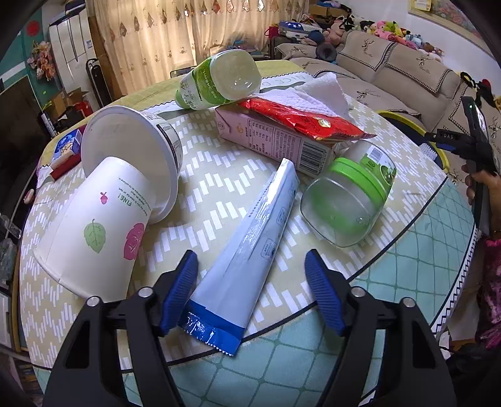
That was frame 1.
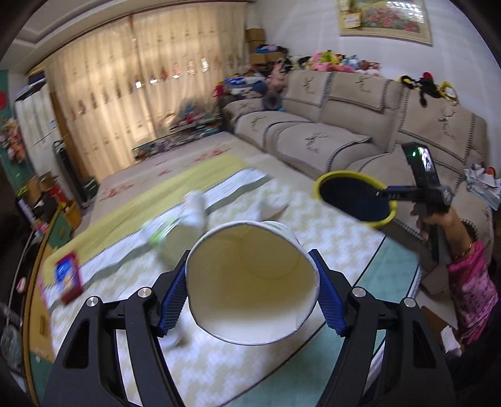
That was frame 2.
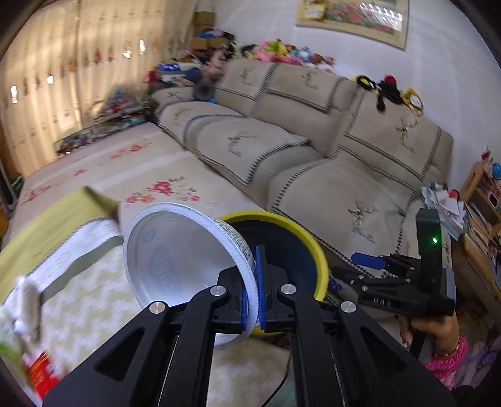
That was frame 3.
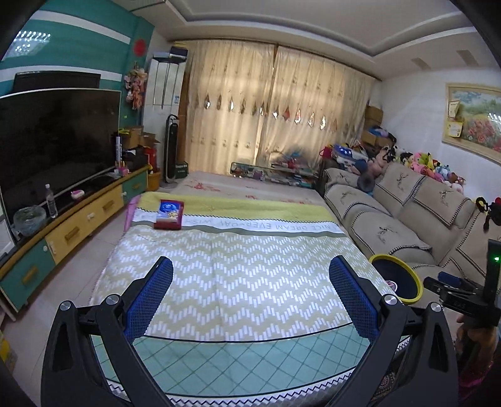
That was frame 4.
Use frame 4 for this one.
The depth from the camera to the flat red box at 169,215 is 44cm.
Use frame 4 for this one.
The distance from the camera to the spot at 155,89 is 202cm.
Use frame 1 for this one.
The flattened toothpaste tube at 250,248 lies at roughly 11cm from the camera.
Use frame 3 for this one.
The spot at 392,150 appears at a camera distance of 88cm.
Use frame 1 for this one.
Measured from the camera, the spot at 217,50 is 204cm away.
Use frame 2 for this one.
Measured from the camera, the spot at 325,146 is 114cm away.
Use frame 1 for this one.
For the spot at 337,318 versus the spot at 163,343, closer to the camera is the spot at 337,318.
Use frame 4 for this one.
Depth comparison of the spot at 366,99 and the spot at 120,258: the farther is the spot at 366,99.
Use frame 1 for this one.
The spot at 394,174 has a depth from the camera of 11cm.
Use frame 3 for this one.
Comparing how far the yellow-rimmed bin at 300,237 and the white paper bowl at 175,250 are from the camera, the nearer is the white paper bowl.
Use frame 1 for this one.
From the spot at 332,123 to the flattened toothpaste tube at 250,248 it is 11cm.
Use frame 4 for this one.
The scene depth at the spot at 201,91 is 254cm.
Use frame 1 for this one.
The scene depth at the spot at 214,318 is 9cm.
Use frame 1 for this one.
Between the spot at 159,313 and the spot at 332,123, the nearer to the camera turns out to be the spot at 159,313.
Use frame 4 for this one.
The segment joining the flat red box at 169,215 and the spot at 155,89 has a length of 249cm.
